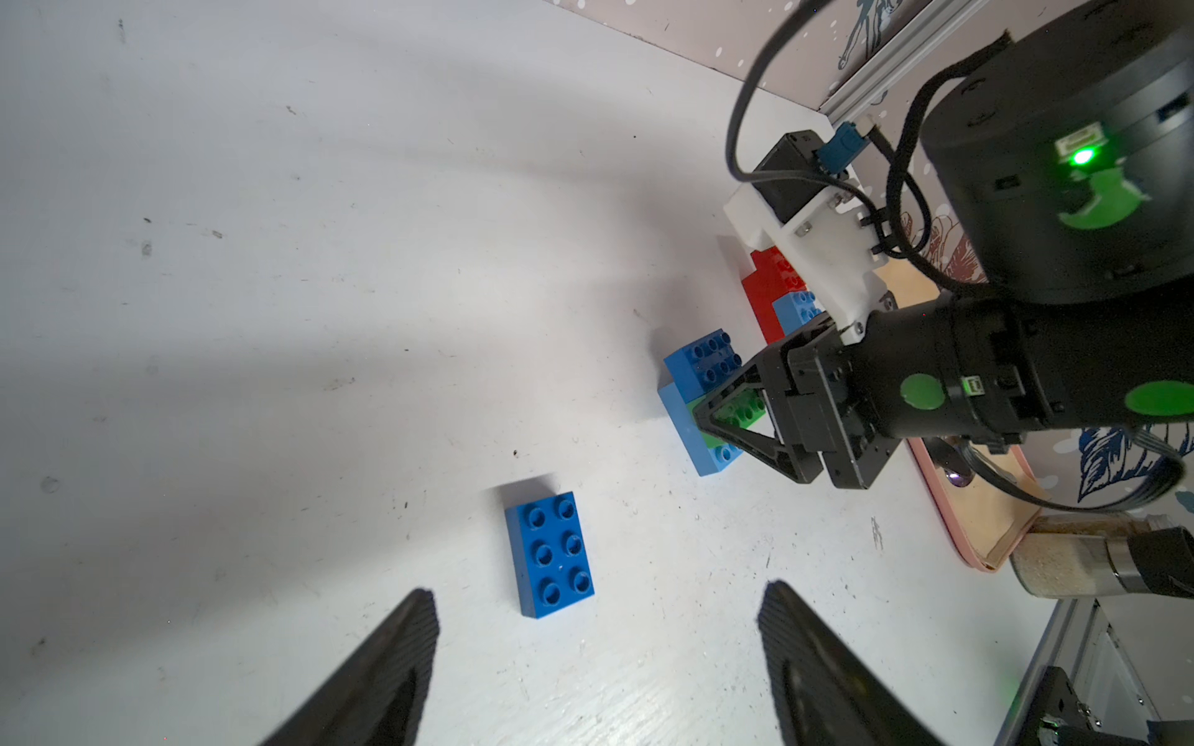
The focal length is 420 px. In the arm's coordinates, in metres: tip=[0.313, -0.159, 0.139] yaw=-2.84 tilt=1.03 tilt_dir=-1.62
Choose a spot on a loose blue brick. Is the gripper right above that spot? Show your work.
Loose blue brick: pixel (551, 551)
Where the gripper would land: (456, 597)
Offset right in the image: about 0.038 m
Offset up in the image: about 0.018 m
Image right, in the arm's axes = (cos(yaw), sin(yaw)) = (cos(-2.84), sin(-2.84)) = (-0.955, -0.297)
Image up, in the arm's axes = (-sin(yaw), cos(yaw)) = (0.297, -0.955)
Move = offset right * image right + offset up * image up = 0.038 * (-0.955, -0.297) + 0.018 * (0.297, -0.955) = (-0.031, -0.028) m
New position = tip + move = (0.313, -0.159) + (-0.031, -0.028) = (0.282, -0.187) m
Length of the move = sqrt((-0.031)^2 + (-0.028)^2) = 0.042 m
Lined up (within 0.02 m)? 0.042 >= 0.02, so no
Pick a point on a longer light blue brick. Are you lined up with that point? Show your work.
Longer light blue brick: pixel (691, 439)
Where the gripper would land: (456, 597)
Offset right in the image: about 0.143 m
Offset up in the image: about 0.089 m
Image right, in the arm's axes = (cos(yaw), sin(yaw)) = (cos(-2.84), sin(-2.84)) = (-0.955, -0.297)
Image up, in the arm's axes = (-sin(yaw), cos(yaw)) = (0.297, -0.955)
Move = offset right * image right + offset up * image up = 0.143 * (-0.955, -0.297) + 0.089 * (0.297, -0.955) = (-0.110, -0.127) m
New position = tip + move = (0.313, -0.159) + (-0.110, -0.127) = (0.203, -0.286) m
Length of the move = sqrt((-0.110)^2 + (-0.127)^2) = 0.168 m
Lined up (within 0.02 m)? 0.168 >= 0.02, so no
